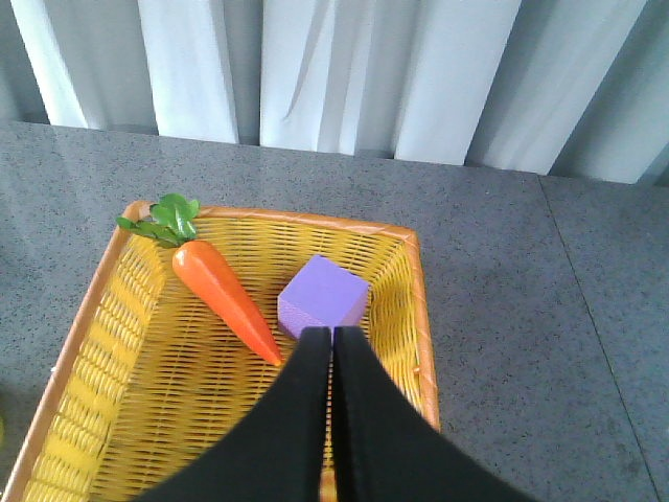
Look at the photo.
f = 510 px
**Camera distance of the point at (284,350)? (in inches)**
19.0

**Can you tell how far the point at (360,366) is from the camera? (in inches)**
3.6

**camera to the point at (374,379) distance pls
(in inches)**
3.4

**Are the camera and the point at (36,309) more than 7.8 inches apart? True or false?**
true

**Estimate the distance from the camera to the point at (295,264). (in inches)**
20.8

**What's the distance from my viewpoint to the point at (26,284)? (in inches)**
19.8

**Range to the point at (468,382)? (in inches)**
19.5

